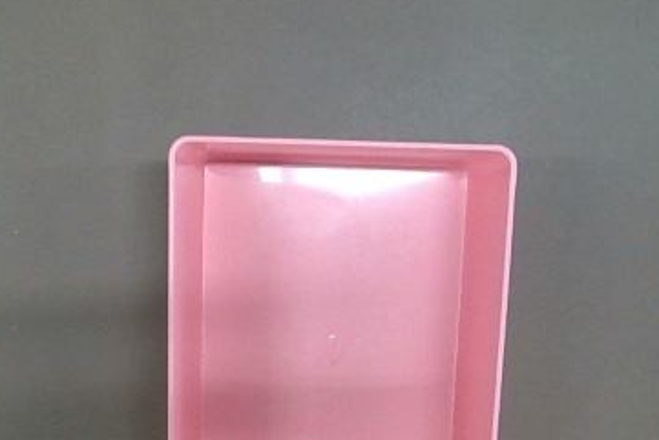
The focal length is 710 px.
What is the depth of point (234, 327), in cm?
60.5
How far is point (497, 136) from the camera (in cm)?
58.1
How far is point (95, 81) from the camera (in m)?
0.577
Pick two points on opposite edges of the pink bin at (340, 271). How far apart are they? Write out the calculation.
Physical span ≈ 24.5 cm
Edge pixels: (169, 352), (500, 360)
Span in pixels = √((500 − 169)² + (360 − 352)²) = 331 px
